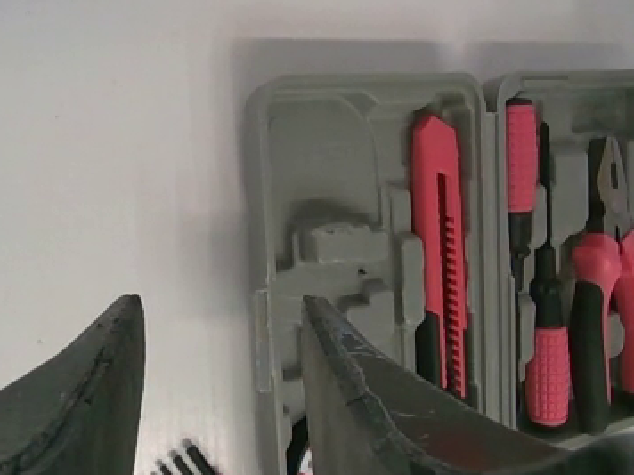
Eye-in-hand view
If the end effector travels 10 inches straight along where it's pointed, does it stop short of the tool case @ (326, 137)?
no

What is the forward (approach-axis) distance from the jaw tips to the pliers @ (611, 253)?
5.5 inches

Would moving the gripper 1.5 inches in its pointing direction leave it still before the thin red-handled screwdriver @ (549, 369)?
yes

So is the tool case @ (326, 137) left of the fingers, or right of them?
right

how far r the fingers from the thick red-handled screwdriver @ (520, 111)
9.7 inches

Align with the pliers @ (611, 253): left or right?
right

